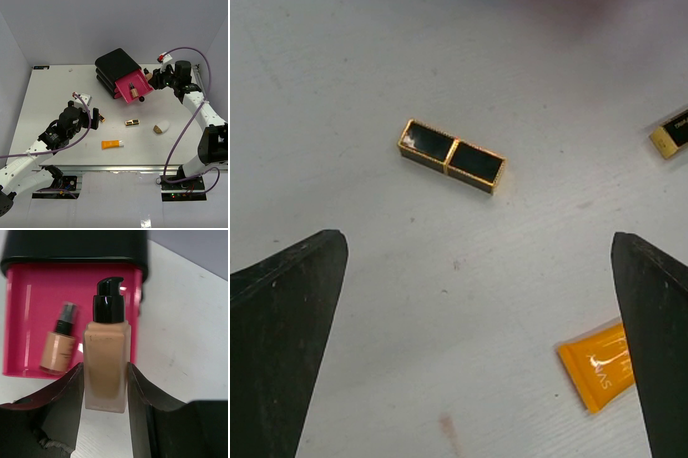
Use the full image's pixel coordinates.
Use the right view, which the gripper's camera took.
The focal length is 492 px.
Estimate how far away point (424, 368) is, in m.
0.321
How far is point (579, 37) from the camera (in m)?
0.397
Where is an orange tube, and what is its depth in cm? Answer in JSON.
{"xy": [597, 365], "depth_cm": 31.4}
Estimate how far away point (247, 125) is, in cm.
36.1
